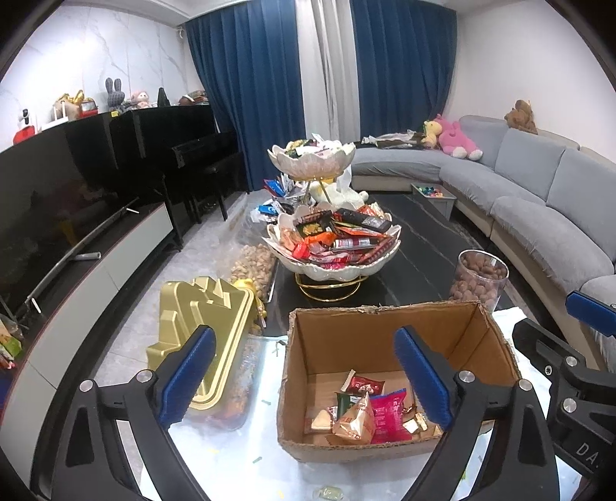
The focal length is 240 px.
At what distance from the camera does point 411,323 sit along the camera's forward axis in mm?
253

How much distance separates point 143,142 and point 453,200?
2.207 meters

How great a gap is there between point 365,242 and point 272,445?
1.213 ft

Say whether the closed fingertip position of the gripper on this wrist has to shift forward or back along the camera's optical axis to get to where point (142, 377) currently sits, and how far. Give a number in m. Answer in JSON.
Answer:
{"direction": "back", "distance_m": 0.068}

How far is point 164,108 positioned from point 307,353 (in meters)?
2.011

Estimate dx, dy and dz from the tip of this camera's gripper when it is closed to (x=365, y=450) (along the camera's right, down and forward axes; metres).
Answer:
(0.047, 0.111, 0.006)

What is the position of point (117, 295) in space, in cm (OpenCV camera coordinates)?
(-97.8, 17.2, 94.1)

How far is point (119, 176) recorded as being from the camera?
118.4 centimetres

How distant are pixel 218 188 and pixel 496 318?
193.0 centimetres

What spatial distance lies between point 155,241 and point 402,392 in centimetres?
151.3

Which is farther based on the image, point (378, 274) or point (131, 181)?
point (131, 181)

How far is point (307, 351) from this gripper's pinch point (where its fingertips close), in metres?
0.186

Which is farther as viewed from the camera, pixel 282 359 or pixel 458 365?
pixel 282 359

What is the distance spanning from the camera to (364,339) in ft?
0.897

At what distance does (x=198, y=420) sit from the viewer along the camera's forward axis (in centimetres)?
25.7

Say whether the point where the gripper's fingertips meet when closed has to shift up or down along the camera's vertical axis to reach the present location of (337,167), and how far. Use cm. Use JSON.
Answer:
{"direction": "up", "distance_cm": 22.9}

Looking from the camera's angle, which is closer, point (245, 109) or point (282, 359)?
point (282, 359)

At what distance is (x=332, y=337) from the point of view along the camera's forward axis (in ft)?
0.900

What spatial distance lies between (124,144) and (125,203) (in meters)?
0.416

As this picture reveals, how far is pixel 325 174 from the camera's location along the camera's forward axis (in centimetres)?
45.9

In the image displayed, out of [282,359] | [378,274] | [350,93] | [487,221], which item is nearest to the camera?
[282,359]

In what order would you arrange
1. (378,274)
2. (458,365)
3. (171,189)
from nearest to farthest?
1. (458,365)
2. (378,274)
3. (171,189)

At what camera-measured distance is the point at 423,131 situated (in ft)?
6.560

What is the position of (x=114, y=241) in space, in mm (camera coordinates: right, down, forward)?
(-1030, -108, 968)

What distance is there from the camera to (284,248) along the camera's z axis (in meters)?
0.467

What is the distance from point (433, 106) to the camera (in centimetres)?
189.7

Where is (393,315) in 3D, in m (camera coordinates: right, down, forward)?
(0.099, 0.060, 0.247)
